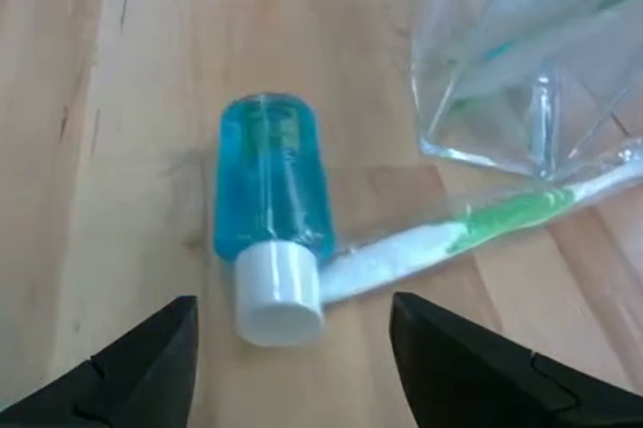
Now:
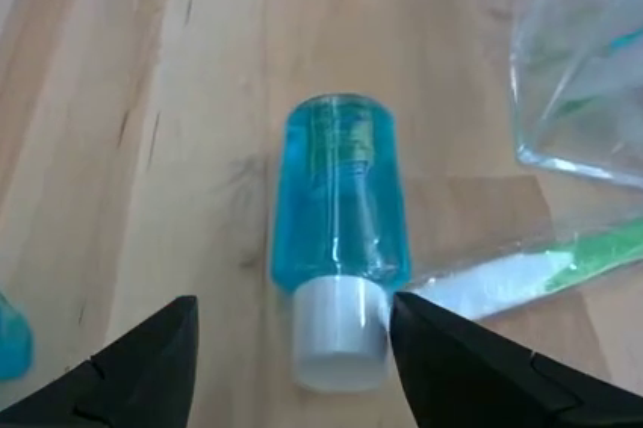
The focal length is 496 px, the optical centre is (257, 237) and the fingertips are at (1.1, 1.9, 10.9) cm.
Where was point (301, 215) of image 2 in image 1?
[238, 194]
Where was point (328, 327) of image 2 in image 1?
[267, 283]
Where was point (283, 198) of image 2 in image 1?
[222, 181]
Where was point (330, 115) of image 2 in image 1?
[260, 111]
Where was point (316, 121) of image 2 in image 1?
[248, 116]
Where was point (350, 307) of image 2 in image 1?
[285, 267]
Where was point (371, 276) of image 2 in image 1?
[302, 241]
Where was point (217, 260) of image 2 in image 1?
[162, 241]
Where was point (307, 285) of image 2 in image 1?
[247, 250]
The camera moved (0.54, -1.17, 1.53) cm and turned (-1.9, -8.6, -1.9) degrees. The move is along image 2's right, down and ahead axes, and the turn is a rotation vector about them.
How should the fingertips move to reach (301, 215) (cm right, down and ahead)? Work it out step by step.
Match in image 1: (238, 194)
Lens distortion: small
With the camera's turn undone = (238, 194) rotated by (1.9, 8.6, 1.9) degrees = (314, 178)
Disparity in y = 178 - 215 = -37 px
Pixels from centre = 178 - 237 = -59 px
Depth = (focal length · move down - pixels from centre · move ahead) / disparity = (496 · (-1.17) - (-59) · 1.53) / (-37) = (-580.32 - (-90.27)) / (-37) = -490.05 / (-37) = 13.2 cm
Right of the camera = (x - centre x) · depth / focal length = (301 - 257) · 13.2 / 496 = 1.2 cm
Down from the camera = (y - centre y) · depth / focal length = (215 - 237) · 13.2 / 496 = -0.6 cm
From the fingertips = (right, down, depth) - fingertips = (1.2, -0.6, 13.2) - (1.1, 1.9, 10.9) = (0.1, -2.5, 2.3) cm
Between the fingers? no
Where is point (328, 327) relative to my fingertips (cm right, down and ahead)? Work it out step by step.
Match in image 1: (267, 283)
Lens distortion: small
With the camera's turn undone = (267, 283) rotated by (1.9, 8.6, 1.9) degrees = (341, 269)
Disparity in y = 269 - 327 = -58 px
Pixels from centre = 269 - 237 = 32 px
Depth = (focal length · move down - pixels from centre · move ahead) / disparity = (496 · (-1.17) - 32 · 1.53) / (-58) = (-580.32 - 48.96) / (-58) = -629.28 / (-58) = 10.8 cm
Right of the camera = (x - centre x) · depth / focal length = (328 - 257) · 10.8 / 496 = 1.5 cm
Down from the camera = (y - centre y) · depth / focal length = (327 - 237) · 10.8 / 496 = 2.0 cm
From the fingertips = (right, down, depth) - fingertips = (1.5, 2.0, 10.8) - (1.1, 1.9, 10.9) = (0.4, 0.1, -0.1) cm
Between the fingers? yes
